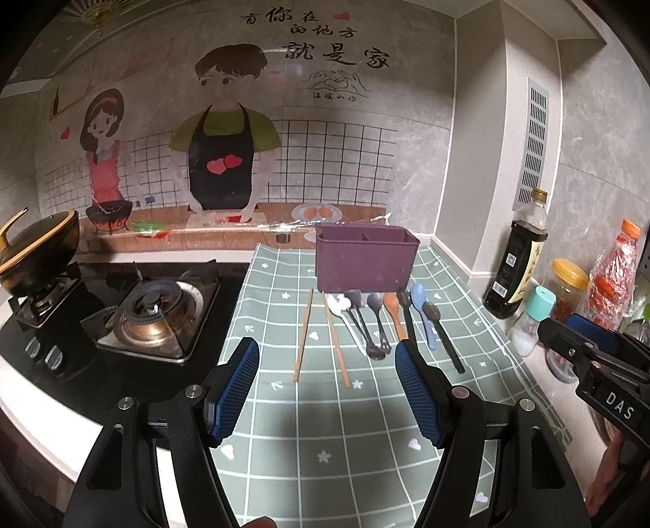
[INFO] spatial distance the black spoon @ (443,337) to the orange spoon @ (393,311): 9.9cm
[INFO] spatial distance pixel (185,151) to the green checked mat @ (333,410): 59.5cm
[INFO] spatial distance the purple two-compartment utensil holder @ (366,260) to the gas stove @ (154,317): 36.2cm
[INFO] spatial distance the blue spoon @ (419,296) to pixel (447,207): 26.2cm
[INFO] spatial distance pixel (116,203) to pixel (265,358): 61.9cm
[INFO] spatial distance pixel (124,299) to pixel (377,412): 48.8cm
